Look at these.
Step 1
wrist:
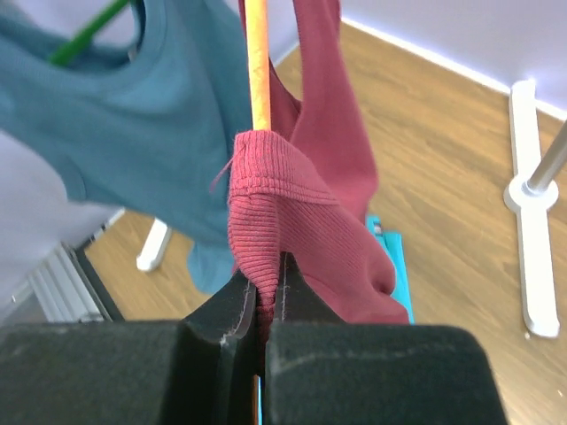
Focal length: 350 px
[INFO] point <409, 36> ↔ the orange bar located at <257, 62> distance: 64.9 cm.
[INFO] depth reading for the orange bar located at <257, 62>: 10.3 cm.
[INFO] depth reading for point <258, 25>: 9.9 cm.
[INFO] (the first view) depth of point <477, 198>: 50.5 cm.
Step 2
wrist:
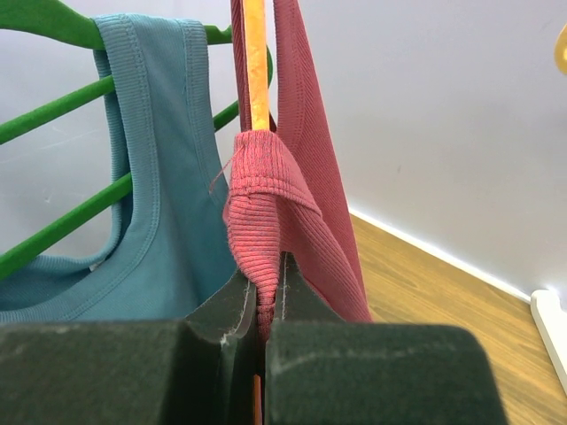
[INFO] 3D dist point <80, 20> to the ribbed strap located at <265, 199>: 14.5 cm.
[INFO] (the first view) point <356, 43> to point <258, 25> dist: 67.0 cm.
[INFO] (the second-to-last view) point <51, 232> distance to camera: 67.0 cm.
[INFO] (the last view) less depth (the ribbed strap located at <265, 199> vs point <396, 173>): The ribbed strap located at <265, 199>.
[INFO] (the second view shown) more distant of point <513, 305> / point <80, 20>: Point <513, 305>.
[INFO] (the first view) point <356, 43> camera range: 68.7 cm.
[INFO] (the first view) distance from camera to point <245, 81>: 46.6 cm.
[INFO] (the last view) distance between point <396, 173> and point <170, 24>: 43.4 cm.
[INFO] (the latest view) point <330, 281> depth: 15.3 cm.
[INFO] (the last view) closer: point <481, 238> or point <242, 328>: Point <242, 328>.
